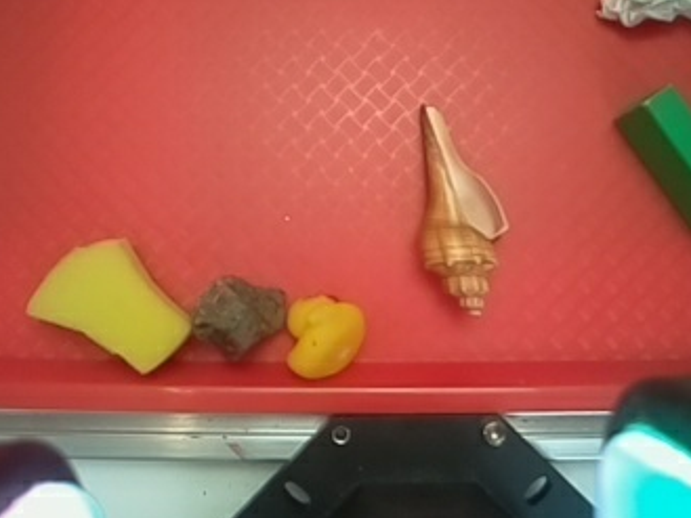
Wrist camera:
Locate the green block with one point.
(x=685, y=158)

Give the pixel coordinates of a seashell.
(x=458, y=219)

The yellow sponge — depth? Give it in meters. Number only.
0.265

